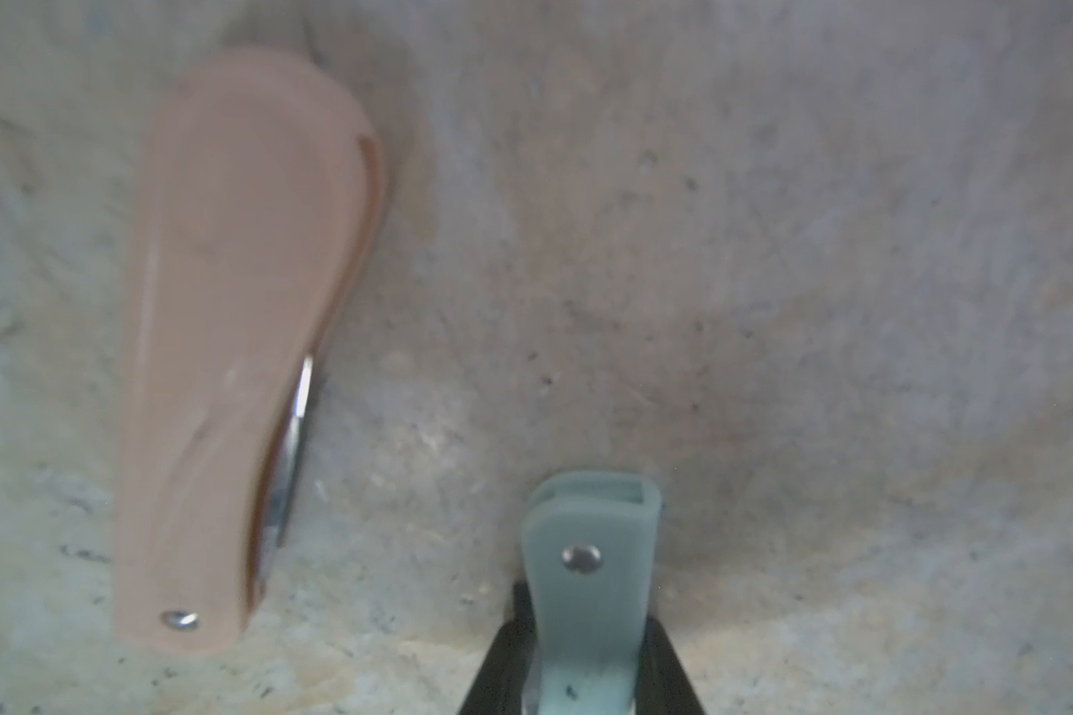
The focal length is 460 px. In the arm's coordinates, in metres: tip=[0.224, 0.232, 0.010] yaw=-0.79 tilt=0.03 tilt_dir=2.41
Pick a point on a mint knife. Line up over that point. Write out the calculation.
Mint knife: at (593, 537)
Going straight down, the gripper lands at: (587, 626)
Gap right in the image ≈ 0.001 m
Gap up in the image ≈ 0.030 m
Image right, in the arm's axes = (cos(yaw), sin(yaw)) = (cos(-0.79), sin(-0.79)) = (0.704, -0.710)
Image up, in the arm's axes = (-sin(yaw), cos(yaw)) = (0.710, 0.704)
Move = gap right · image right + gap up · image up = 0.001 · (0.704, -0.710) + 0.030 · (0.710, 0.704) = (0.022, 0.020) m
Goal = tip + move = (0.224, 0.232) + (0.022, 0.020) = (0.246, 0.252) m
Distance to move = √(0.022² + 0.020²) = 0.030 m
Lined up before moving (within 0.02 m)? 0.030 ≥ 0.02, so no
